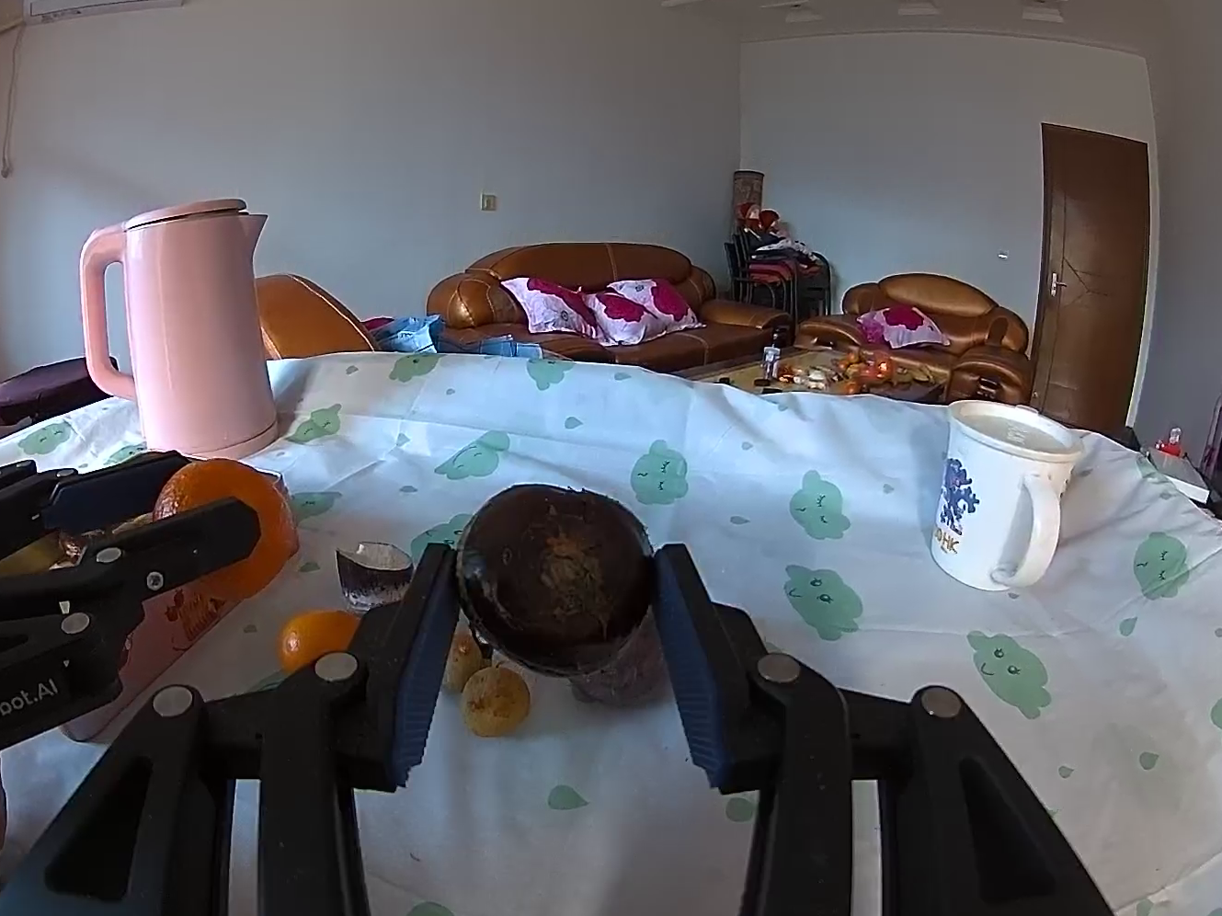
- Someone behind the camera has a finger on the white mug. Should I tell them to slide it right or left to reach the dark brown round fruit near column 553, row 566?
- left
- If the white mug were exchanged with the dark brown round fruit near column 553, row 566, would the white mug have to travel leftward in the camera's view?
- yes
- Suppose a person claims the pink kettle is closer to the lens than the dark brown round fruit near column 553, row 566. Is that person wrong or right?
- wrong
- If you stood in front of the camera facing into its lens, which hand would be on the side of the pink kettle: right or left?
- right
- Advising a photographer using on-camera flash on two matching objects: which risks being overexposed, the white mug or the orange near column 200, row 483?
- the orange
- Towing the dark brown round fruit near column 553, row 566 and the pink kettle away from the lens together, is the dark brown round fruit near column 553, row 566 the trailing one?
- yes
